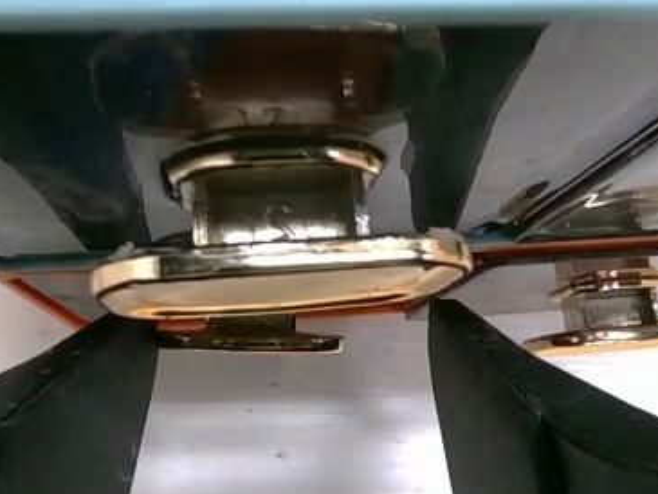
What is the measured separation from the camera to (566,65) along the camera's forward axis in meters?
0.06

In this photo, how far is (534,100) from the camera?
65 mm

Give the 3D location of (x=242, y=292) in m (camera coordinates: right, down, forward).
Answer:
(-0.010, 0.005, 0.078)

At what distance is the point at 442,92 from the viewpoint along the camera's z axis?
0.206 feet

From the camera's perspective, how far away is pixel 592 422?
0.08 meters

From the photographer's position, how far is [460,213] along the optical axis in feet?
0.33

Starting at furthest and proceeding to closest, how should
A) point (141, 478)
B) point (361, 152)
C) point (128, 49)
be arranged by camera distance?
1. point (141, 478)
2. point (361, 152)
3. point (128, 49)

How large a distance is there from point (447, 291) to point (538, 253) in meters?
0.03

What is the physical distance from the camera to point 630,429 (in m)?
0.08

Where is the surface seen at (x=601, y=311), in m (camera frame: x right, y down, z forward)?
(0.055, 0.013, 0.144)

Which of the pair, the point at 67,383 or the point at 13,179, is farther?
the point at 67,383

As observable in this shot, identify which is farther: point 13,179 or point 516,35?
point 13,179

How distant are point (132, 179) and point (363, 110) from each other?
28mm

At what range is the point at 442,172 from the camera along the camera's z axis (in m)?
0.08

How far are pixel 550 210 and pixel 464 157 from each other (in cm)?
2.6

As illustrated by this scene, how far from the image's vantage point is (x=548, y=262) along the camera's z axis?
0.420 ft

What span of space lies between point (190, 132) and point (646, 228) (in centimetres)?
8.1

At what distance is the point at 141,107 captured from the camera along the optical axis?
6.1 centimetres

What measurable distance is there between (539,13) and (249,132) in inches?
1.17

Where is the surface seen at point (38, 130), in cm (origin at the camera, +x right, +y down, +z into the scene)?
(-2.6, -1.1, 6.3)

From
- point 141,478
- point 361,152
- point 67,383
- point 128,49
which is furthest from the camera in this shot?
point 141,478

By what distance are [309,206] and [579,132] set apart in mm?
29
